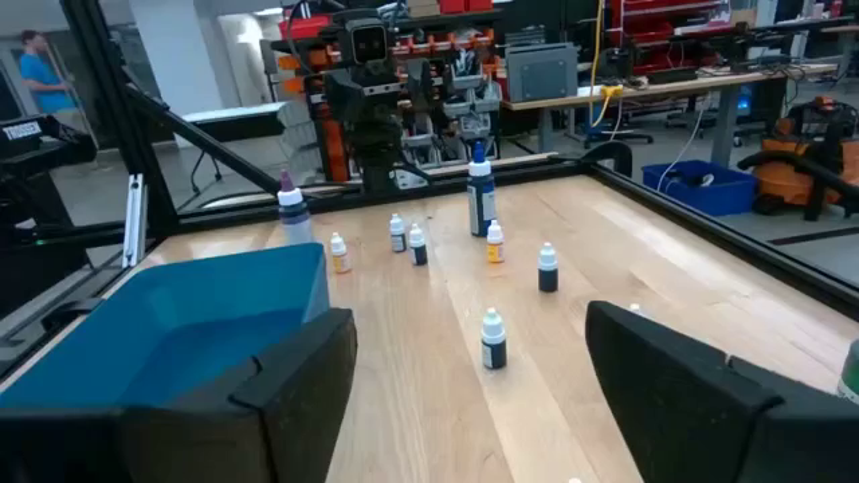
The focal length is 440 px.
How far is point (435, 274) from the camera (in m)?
0.489
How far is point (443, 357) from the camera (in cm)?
35.7
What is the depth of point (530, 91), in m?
2.236
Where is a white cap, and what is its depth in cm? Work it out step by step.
Location: (493, 334)
Edge pixels: (493, 309), (493, 342)
Span in the image = 342 - 309 = 33 px
True span: about 2.5 cm
Distance from the camera = focal length * true span / span in the image = 440 * 2.5 / 33 = 33.3 cm
